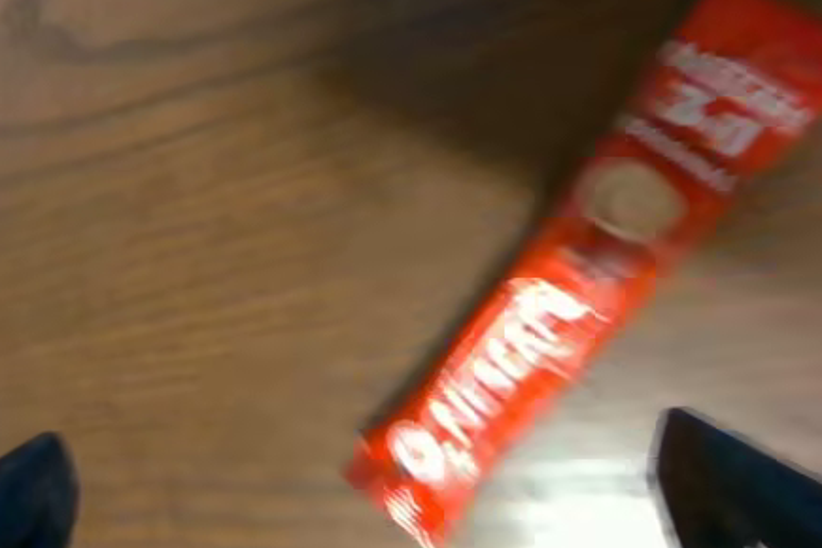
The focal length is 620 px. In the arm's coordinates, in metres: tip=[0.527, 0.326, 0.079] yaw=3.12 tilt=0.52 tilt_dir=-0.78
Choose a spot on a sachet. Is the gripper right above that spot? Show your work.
Sachet: pixel (601, 274)
Spot straight below the gripper: (459, 362)
Gap right in the image ≈ 0.035 m
Gap up in the image ≈ 0.026 m
Image right, in the arm's axes = (cos(yaw), sin(yaw)) = (cos(3.12), sin(3.12)) = (-1.000, 0.022)
Image up, in the arm's axes = (-sin(yaw), cos(yaw)) = (-0.022, -1.000)
Move = gap right · image right + gap up · image up = 0.035 · (-1.000, 0.022) + 0.026 · (-0.022, -1.000) = (-0.036, -0.025) m
New position = tip + move = (0.527, 0.326) + (-0.036, -0.025) = (0.491, 0.301) m
Length of the move = √((-0.036)² + (-0.025)²) = 0.044 m
Lined up (within 0.02 m)? 0.044 ≥ 0.02, so no
